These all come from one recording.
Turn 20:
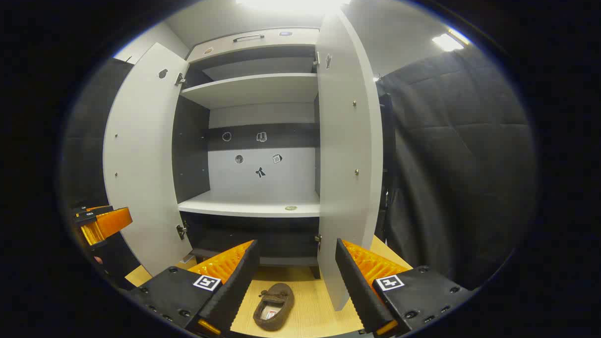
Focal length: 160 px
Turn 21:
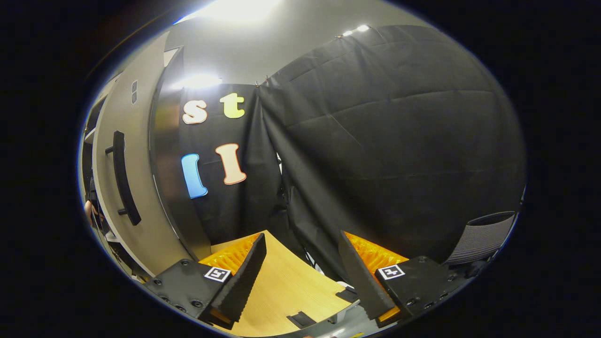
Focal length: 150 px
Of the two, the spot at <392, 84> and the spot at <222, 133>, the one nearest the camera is the spot at <392, 84>.
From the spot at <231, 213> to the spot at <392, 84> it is 1.18 m.
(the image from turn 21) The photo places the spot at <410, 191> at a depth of 0.45 m.
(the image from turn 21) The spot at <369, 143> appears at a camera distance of 0.54 m.
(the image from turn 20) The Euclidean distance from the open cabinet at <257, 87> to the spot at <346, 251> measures 0.56 m.
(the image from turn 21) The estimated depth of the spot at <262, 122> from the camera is 1.09 m.
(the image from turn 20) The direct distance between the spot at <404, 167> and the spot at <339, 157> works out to 0.87 m.
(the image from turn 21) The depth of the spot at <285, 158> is 0.96 m.
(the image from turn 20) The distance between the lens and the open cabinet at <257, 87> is 0.47 m.
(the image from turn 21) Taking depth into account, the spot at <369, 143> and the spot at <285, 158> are 0.56 m apart.
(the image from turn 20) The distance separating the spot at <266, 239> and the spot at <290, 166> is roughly 0.36 m.
